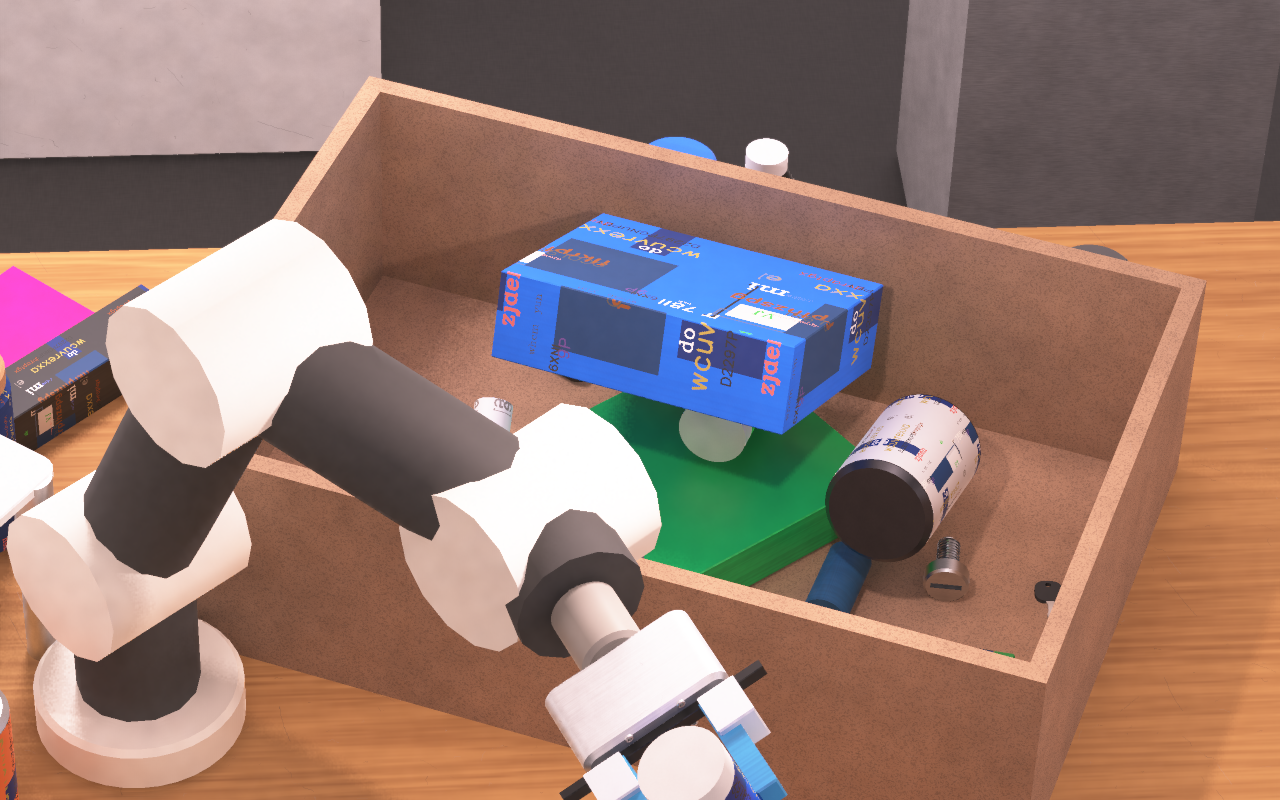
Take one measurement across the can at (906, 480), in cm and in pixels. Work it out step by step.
True size ≈ 7.2 cm
Endpoints: (857, 445), (948, 509)
Apparent size = √((948 − 857)² + (509 − 445)²) = 111 px
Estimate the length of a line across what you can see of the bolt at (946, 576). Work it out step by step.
True size ≈ 4.4 cm
Endpoints: (946, 537), (946, 600)
Apparent size = 600 − 537 = 63 px
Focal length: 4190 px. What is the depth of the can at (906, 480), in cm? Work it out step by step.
Depth = focal length × true size ÷ apparent size = 4190 × 7.2 ÷ 111 = 271.8 cm
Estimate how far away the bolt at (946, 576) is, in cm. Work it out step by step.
Depth = focal length × true size ÷ apparent size = 4190 × 4.4 ÷ 63 = 292.6 cm
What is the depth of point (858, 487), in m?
2.711
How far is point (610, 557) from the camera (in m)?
2.346
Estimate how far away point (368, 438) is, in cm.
234.9
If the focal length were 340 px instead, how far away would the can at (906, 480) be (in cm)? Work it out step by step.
Depth = focal length × true size ÷ apparent size = 340 × 7.2 ÷ 111 = 22.1 cm
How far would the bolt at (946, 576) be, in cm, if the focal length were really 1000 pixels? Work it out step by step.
Depth = focal length × true size ÷ apparent size = 1000 × 4.4 ÷ 63 = 69.8 cm
